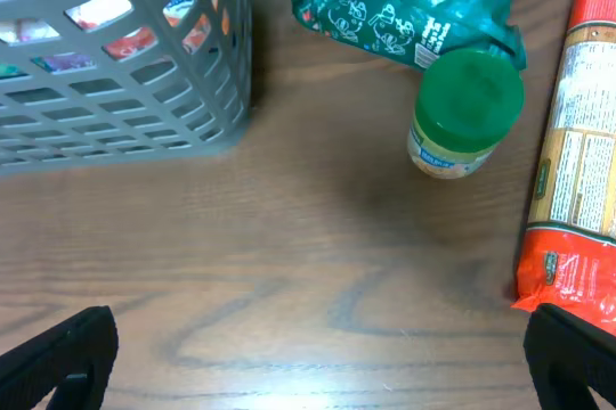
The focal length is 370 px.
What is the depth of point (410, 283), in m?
0.287
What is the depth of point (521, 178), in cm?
30.0
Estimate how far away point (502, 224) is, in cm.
29.1
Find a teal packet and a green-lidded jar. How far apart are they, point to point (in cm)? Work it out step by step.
Teal packet: pixel (407, 30), depth ≈ 28.5 cm
Green-lidded jar: pixel (470, 98), depth ≈ 23.5 cm
Difference across the image ≈ 7.3 cm
Depth difference = 28.5 - 23.5 = 5.0 cm
Total distance = √(difference across the image² + depth difference²) = √(7.3² + 5.0²) = 8.8 cm
